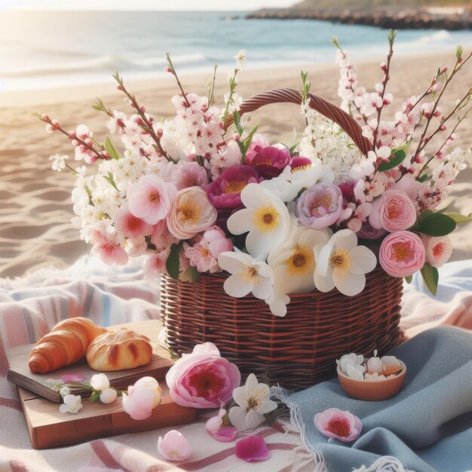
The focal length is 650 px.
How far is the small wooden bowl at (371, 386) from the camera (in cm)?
104.3
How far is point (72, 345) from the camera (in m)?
1.103
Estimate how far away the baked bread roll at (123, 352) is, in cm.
109.6
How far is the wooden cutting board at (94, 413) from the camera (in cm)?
100.6
